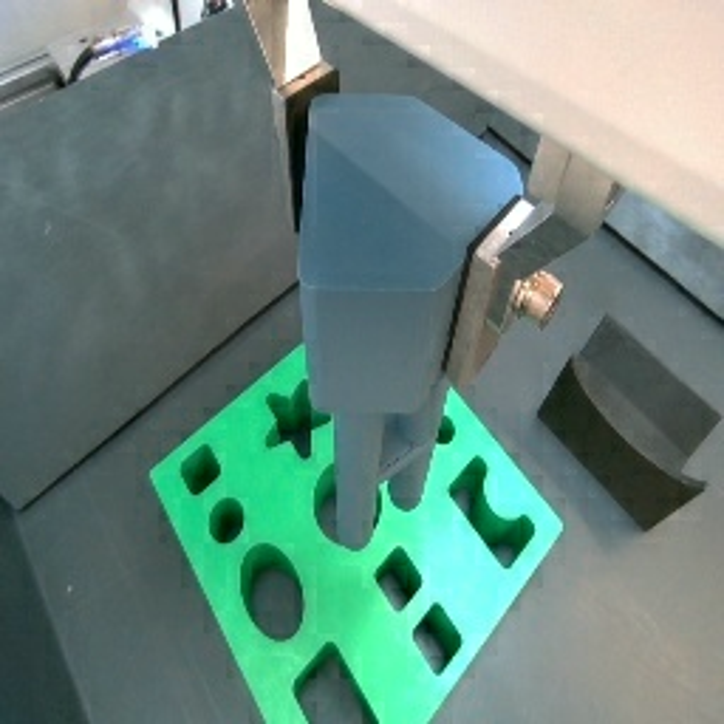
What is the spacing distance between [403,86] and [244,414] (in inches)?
14.22

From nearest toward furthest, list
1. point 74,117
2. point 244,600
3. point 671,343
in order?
point 244,600 → point 74,117 → point 671,343

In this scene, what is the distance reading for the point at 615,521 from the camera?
0.389 meters

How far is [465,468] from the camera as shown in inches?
14.00

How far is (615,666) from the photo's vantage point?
340mm

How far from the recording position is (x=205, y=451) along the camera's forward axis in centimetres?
35.7

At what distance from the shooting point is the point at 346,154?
0.137 meters

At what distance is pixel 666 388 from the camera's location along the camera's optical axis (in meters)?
0.416

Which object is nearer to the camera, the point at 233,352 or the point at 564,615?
the point at 564,615

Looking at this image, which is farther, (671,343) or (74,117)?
(671,343)

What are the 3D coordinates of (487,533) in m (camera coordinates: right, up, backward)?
(0.109, -0.102, -0.359)

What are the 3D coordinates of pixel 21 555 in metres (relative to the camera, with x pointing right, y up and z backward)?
(-0.266, -0.115, -0.352)

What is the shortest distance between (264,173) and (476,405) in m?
0.274

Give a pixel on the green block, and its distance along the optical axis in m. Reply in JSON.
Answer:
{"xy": [222, 510], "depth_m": 0.342}

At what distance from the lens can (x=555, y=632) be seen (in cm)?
34.9

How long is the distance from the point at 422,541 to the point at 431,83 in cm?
43.4

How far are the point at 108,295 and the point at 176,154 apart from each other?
4.82 inches

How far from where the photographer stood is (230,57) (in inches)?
18.68
